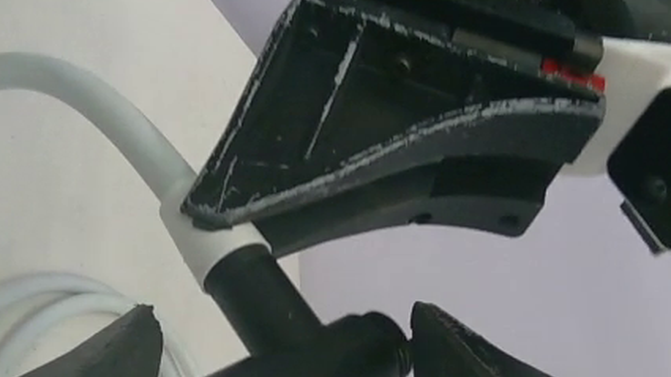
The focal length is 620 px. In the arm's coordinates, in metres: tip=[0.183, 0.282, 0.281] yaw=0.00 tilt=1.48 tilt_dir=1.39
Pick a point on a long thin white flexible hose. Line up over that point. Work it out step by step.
Long thin white flexible hose: pixel (171, 174)
Where the gripper would land: (284, 322)
Error right in the image ≈ -0.007 m
Error up in the image ≈ 0.049 m
Image right, in the arm's axes = (cos(yaw), sin(yaw)) = (cos(0.00), sin(0.00)) = (1.000, 0.000)
Image up, in the arm's axes = (-sin(yaw), cos(yaw)) = (0.000, 1.000)
Move = error right * image right + error up * image up = -0.007 * (1.000, 0.000) + 0.049 * (0.000, 1.000) = (-0.007, 0.049) m
New position = tip + move = (0.183, 0.282) + (-0.007, 0.049) = (0.176, 0.331) m
Length of the move = sqrt((-0.007)^2 + 0.049^2) = 0.049 m
Lined up before the move (within 0.02 m)? 0.049 >= 0.02, so no
